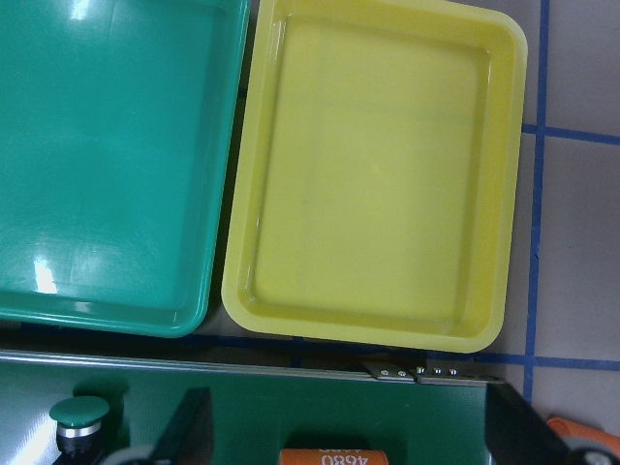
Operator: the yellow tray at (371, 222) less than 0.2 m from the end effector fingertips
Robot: No
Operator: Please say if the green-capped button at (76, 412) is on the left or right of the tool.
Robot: left
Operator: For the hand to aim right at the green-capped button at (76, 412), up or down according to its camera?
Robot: down
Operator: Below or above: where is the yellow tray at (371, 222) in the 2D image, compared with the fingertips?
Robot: Above
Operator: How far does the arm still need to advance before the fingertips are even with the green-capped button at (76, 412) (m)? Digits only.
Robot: 0.162
